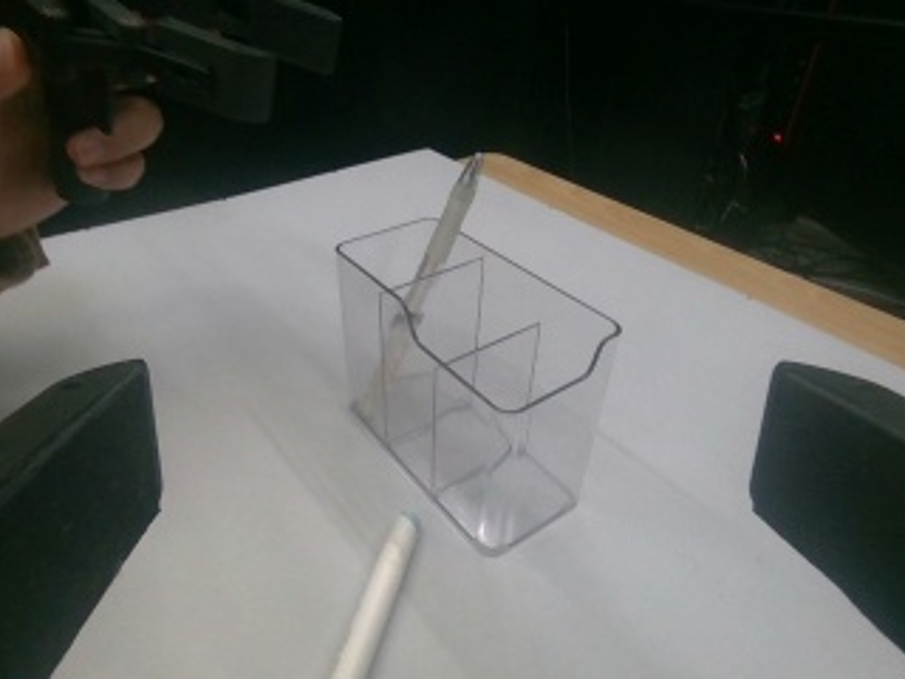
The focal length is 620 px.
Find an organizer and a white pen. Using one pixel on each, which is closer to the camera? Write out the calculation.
Organizer: pixel (521, 363), depth: about 28.1 cm
White pen: pixel (386, 581), depth: about 25.1 cm
Comparison: 25.1 < 28.1
Closer to the camera: white pen
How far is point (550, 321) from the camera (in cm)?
27.0
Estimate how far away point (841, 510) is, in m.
0.070
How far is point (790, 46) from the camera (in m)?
1.692
